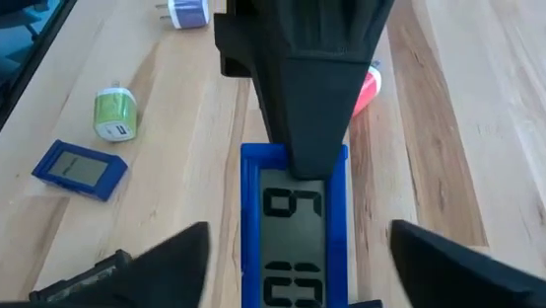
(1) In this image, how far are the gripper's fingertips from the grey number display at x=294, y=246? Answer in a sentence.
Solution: The distance from the fingertips to the grey number display at x=294, y=246 is 0.6 in.
